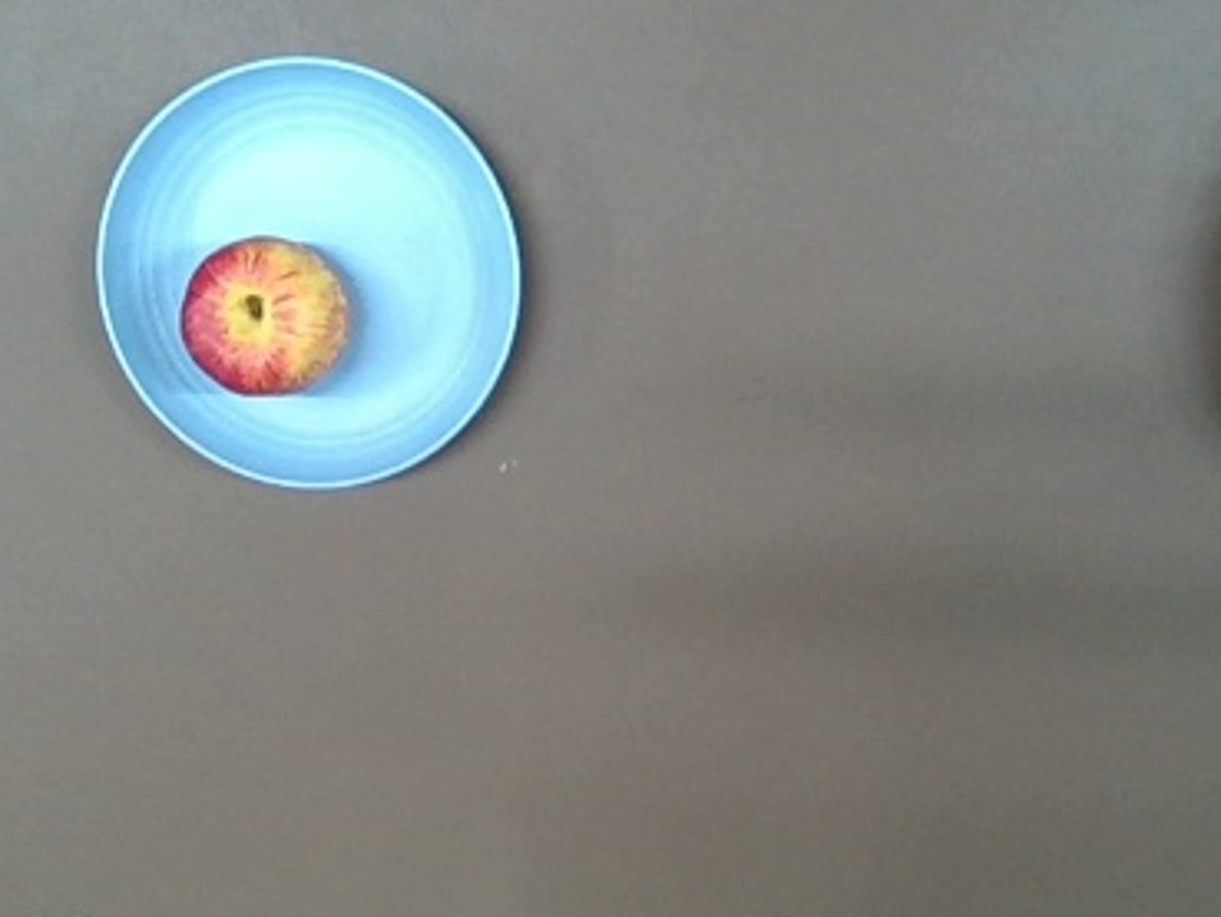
1. Centered and lined up on top of the blue plate near x=332, y=157, would the apple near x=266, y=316 extend past both ends of it?
no
2. Suppose the image is cut in two down the middle and only the left piece is saved. Is the apple in the saved piece?
yes
3. Could the robot's hand less easily wrap fully around the apple than around the blue plate near x=332, y=157?
no
